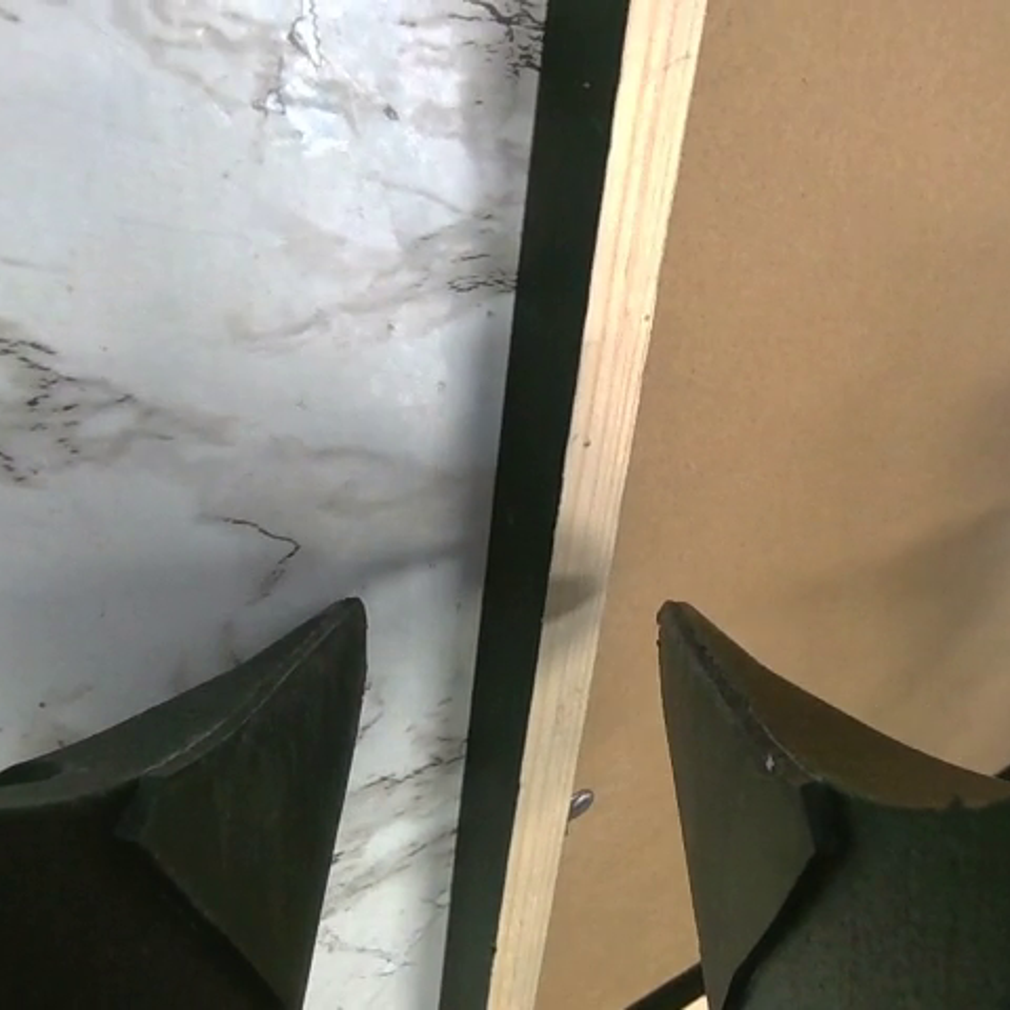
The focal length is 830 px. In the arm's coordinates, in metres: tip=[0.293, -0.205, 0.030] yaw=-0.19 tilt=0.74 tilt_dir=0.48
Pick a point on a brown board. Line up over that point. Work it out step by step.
Brown board: at (939, 272)
Where the gripper would land: (455, 577)
Gap right in the picture: about 0.135 m
Gap up in the picture: about 0.047 m
Picture right, in the arm's axes = (cos(yaw), sin(yaw)) = (cos(-0.19), sin(-0.19)) = (0.982, -0.189)
Picture up, in the arm's axes = (-sin(yaw), cos(yaw)) = (0.189, 0.982)
Move = gap right * picture right + gap up * picture up = 0.135 * (0.982, -0.189) + 0.047 * (0.189, 0.982) = (0.141, 0.021) m
New position = tip + move = (0.293, -0.205) + (0.141, 0.021) = (0.434, -0.184) m
Length of the move = sqrt(0.141^2 + 0.021^2) = 0.143 m
Lined up to begin with (within 0.02 m)? 0.143 >= 0.02, so no
